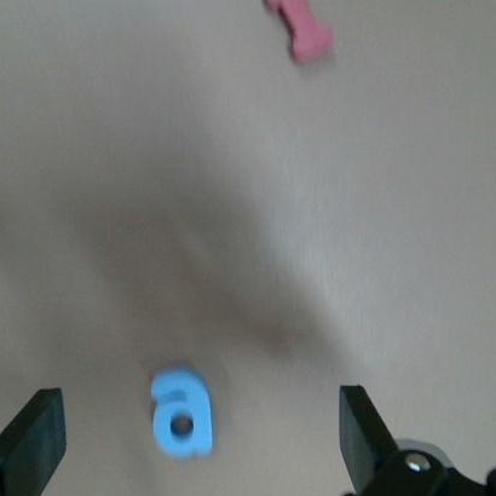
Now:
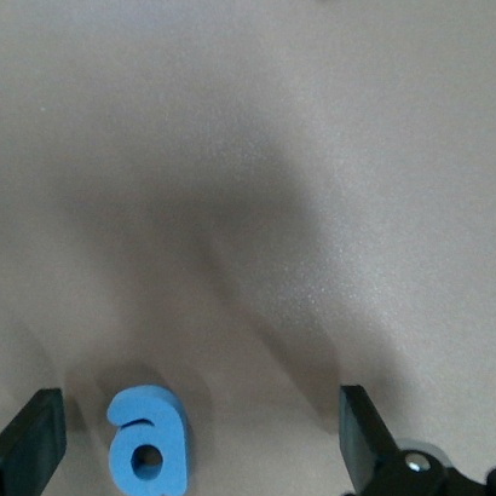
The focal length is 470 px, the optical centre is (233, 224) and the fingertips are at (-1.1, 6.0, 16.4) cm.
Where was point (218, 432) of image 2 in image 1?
[235, 402]
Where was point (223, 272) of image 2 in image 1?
[211, 277]
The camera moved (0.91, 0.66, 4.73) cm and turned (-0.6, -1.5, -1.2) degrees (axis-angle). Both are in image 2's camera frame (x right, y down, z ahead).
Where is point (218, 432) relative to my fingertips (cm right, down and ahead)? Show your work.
In image 1: (235, 402)
Lens distortion: small
With the camera's turn undone = (235, 402) rotated by (0.6, 1.5, 1.2) degrees = (244, 397)
Parallax in y = 397 - 432 = -35 px
Pixels from centre = 397 - 224 = 173 px
Depth = (focal length * move down - pixels from centre * move ahead) / parallax = (470 * 0.66 - 173 * 4.73) / (-35) = (310.2 - 818.29) / (-35) = -508.09 / (-35) = 14.5 cm
Right of the camera = (x - centre x) * depth / focal length = (218 - 233) * 14.5 / 470 = -0.5 cm
Down from the camera = (y - centre y) * depth / focal length = (432 - 224) * 14.5 / 470 = 6.4 cm
Offset = (right, down, depth) - fingertips = (-0.5, 6.4, 14.5) - (-1.1, 6.0, 16.4) = (0.6, 0.4, -1.9) cm
Between the fingers? yes
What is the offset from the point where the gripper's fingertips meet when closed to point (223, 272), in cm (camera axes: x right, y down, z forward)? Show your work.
In image 1: (211, 277)
Lens distortion: small
With the camera's turn undone = (211, 277) rotated by (0.6, 1.5, 1.2) degrees = (222, 272)
Parallax in x = 222 - 223 = -1 px, too small to triangulate
Estimated depth: about 14.8 cm
Right of the camera = (x - centre x) * depth / focal length = (223 - 233) * 14.8 / 470 = -0.3 cm
Down from the camera = (y - centre y) * depth / focal length = (272 - 224) * 14.8 / 470 = 1.5 cm
Offset = (right, down, depth) - fingertips = (-0.3, 1.5, 14.8) - (-1.1, 6.0, 16.4) = (0.8, -4.5, -1.6) cm
Between the fingers? no
